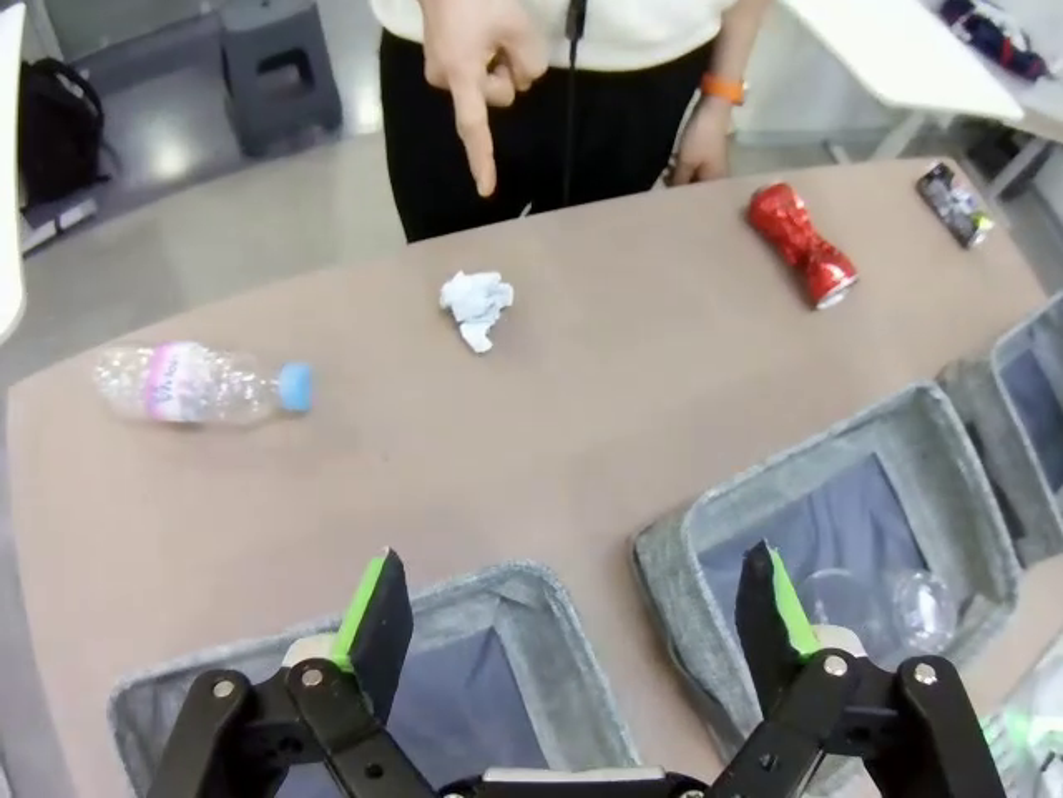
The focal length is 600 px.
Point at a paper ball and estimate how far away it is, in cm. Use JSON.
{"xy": [477, 306], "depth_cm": 43.7}
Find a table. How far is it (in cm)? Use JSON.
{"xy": [582, 401], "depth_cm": 45.5}
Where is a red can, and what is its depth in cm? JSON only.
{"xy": [801, 245], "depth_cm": 51.4}
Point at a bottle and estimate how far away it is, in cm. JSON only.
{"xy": [201, 383], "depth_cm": 36.6}
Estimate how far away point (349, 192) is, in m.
1.588
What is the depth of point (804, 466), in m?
0.448
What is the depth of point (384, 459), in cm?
41.4
